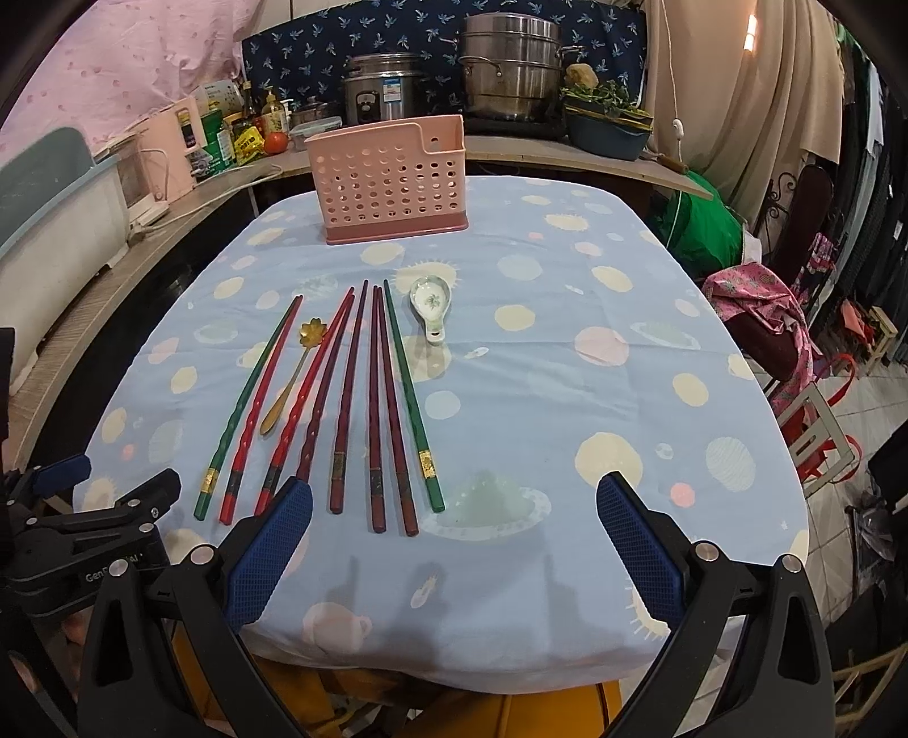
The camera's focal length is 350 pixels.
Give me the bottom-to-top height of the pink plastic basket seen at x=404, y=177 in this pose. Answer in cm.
Around 13.7 centimetres

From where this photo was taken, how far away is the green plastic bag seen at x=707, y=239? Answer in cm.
Around 74.4 centimetres

